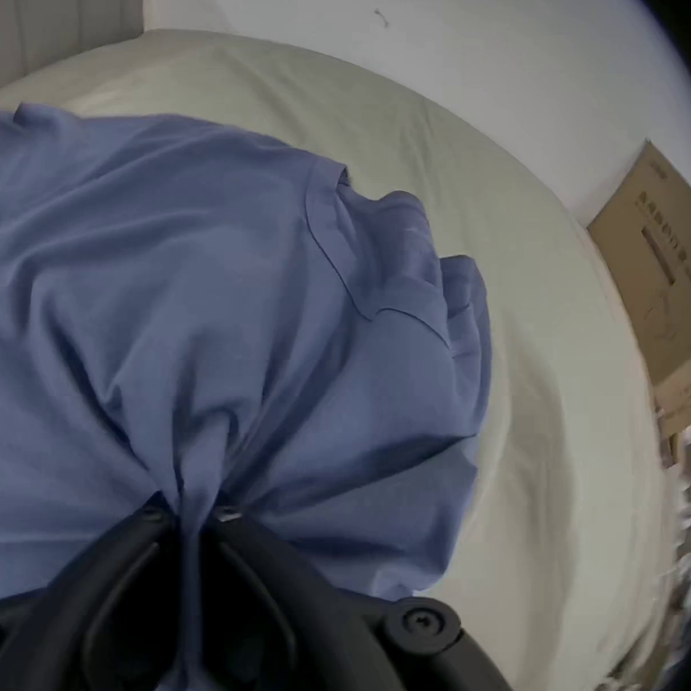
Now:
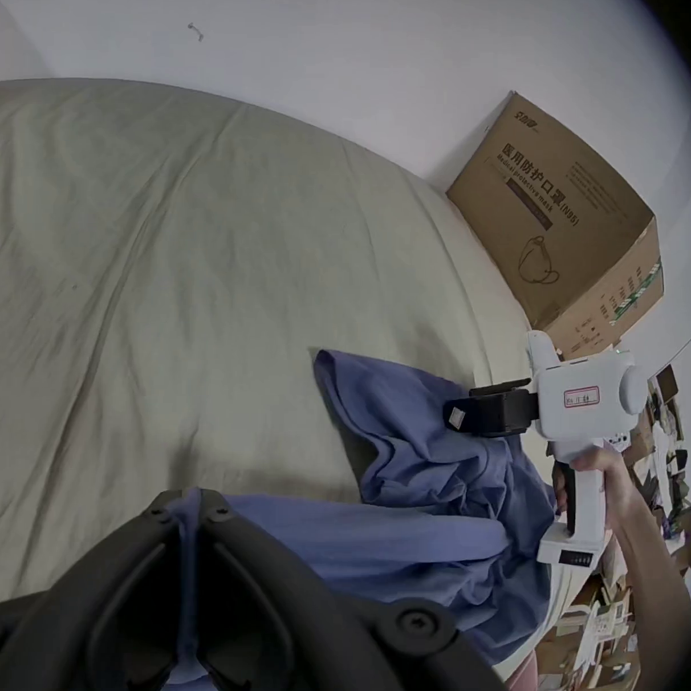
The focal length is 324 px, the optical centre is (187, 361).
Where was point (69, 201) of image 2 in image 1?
[340, 132]
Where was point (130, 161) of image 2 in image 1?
[371, 118]
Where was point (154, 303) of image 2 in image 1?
[458, 247]
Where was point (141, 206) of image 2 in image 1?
[406, 159]
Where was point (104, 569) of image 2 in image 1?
on the gripper
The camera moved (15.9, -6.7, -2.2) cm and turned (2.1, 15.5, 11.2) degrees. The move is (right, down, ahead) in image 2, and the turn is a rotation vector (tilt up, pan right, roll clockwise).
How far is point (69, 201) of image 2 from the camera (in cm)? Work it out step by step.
In image 1: (340, 132)
Lens distortion: too large to triangulate
Depth by eye ≈ 30.3 cm
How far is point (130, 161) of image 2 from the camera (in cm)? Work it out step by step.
In image 1: (371, 118)
Lens distortion: too large to triangulate
Depth by eye ≈ 36.8 cm
